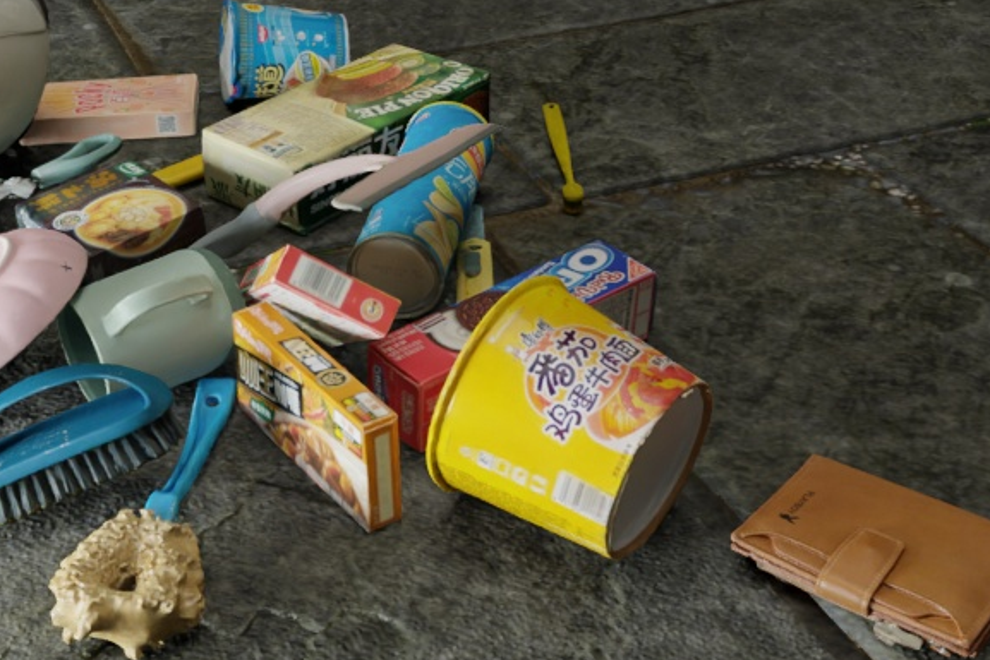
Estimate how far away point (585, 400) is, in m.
0.817
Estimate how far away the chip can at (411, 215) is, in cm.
116.6
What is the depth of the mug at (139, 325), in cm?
100.9
